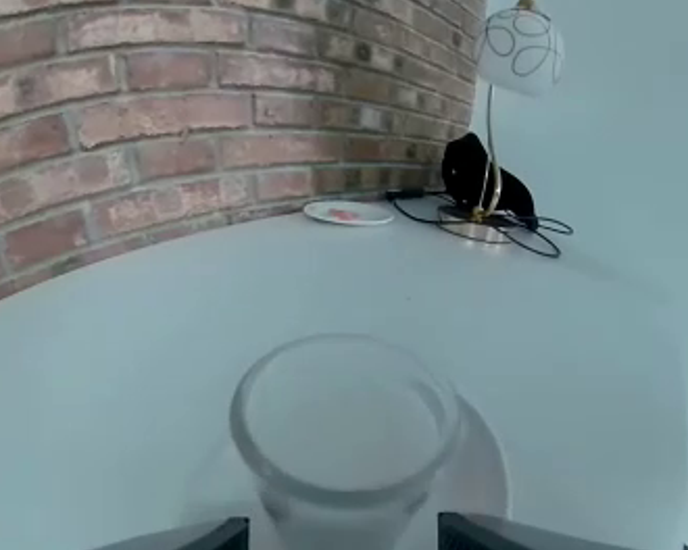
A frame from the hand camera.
**Point to a white dish. Don't guess: give "None" if it isn't shown.**
column 495, row 467

**Where in the image do you see a small plate, and how far from the camera (in centimeters)? Don't guess: give "None" if it isn't shown.**
column 347, row 213, 55.0 centimeters

**What's the range from the camera to point column 178, row 121? Reply in plain English.**
Point column 178, row 121 sits about 39.8 centimeters away.

**Give the 3D distance separating point column 153, row 353 and point column 80, row 267. Reply in plain English.**
Looks like 26.3 centimeters.

